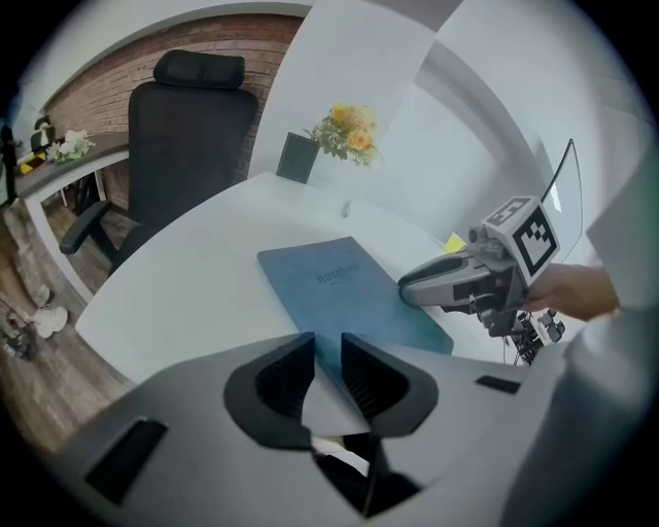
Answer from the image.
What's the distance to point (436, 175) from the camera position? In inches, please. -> That's 25.0 inches.
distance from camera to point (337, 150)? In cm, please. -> Point (337, 150) sits about 30.0 centimetres away.
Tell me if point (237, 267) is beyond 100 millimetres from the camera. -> yes
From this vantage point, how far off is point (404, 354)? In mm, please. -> Maybe 74 millimetres.
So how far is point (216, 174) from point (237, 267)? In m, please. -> Close to 0.613 metres.
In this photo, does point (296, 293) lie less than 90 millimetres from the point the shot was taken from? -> no
